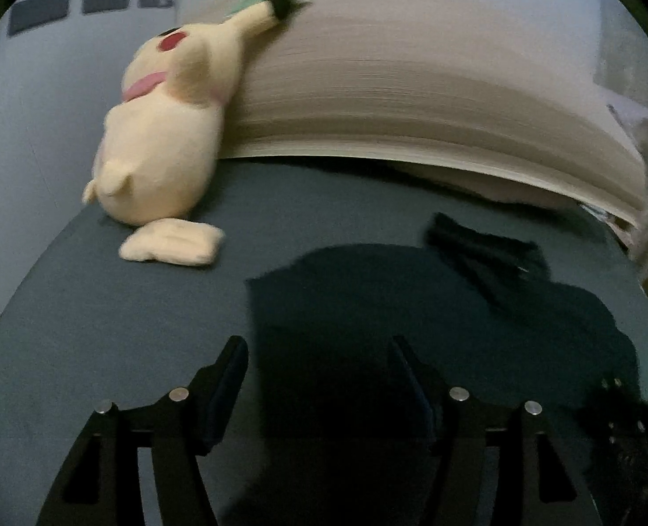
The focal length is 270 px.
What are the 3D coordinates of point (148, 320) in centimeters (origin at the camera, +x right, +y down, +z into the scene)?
(-16.0, 5.2, 20.6)

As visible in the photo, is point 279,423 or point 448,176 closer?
point 279,423

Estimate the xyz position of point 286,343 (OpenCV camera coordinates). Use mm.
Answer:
(-29, 62, 203)

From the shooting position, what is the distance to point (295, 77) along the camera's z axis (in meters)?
0.375

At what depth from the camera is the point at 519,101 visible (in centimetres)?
31.6

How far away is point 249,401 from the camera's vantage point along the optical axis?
16.9cm

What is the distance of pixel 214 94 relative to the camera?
266 millimetres

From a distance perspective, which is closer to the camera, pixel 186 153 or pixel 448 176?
pixel 186 153

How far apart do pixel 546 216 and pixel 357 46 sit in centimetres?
56.0

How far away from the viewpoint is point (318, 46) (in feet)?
1.111

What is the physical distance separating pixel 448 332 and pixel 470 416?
0.160 metres

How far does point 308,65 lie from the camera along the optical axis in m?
0.361

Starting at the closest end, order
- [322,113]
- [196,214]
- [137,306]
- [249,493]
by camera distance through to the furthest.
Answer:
[249,493]
[137,306]
[196,214]
[322,113]

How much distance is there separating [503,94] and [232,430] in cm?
57.0

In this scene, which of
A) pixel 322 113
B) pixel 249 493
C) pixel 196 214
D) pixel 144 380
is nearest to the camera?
pixel 249 493

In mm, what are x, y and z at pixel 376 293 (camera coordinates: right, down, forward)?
(46, 27, 231)

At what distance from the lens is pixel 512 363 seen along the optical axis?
0.196m

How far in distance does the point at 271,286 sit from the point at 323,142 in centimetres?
31.1

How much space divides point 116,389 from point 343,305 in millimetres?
207

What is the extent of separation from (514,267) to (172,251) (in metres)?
0.370

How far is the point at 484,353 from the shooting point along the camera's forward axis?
7.88 inches

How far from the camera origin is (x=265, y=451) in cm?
14.1
